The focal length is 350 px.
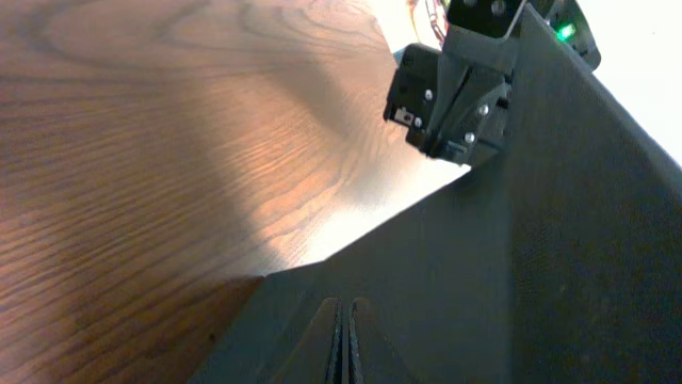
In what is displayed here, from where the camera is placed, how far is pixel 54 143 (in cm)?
23.9

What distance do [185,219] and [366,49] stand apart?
0.61 m

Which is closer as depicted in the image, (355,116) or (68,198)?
(68,198)

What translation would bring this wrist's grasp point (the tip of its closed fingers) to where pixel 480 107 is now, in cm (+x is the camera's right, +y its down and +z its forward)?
(8.6, -8.7, 12.1)

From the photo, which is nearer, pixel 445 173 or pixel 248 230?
pixel 248 230

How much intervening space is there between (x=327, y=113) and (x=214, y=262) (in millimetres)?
320

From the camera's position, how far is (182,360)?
27.0 cm

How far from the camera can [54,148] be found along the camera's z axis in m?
0.24

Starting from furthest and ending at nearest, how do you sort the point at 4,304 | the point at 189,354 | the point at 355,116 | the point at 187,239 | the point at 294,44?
the point at 355,116 → the point at 294,44 → the point at 187,239 → the point at 189,354 → the point at 4,304

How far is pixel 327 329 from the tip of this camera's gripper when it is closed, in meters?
0.02

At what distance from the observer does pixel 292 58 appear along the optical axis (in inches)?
20.42

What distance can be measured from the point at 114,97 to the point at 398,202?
510mm

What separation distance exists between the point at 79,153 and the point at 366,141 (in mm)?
462

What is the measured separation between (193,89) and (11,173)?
173mm

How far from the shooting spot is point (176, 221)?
0.30 metres

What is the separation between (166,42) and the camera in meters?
0.34

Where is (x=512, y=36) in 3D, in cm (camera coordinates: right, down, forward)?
(10.6, -9.8, 21.6)

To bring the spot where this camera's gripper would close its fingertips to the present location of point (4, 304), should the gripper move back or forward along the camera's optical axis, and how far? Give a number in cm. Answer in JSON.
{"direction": "forward", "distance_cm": 10.3}

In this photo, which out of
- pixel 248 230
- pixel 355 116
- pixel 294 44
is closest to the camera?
pixel 248 230

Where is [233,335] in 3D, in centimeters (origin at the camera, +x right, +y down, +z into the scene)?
(-9.7, 12.6, 30.4)

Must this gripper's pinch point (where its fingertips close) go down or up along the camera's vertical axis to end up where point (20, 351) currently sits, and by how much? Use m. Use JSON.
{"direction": "down", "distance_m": 0.058}

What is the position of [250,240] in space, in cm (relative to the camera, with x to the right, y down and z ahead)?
(-9.7, 5.0, 35.9)

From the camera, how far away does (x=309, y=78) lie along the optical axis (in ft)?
1.77

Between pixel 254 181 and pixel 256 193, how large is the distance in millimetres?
14

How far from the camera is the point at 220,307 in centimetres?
30.9

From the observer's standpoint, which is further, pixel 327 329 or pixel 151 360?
pixel 151 360

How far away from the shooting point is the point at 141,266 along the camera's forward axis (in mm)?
264
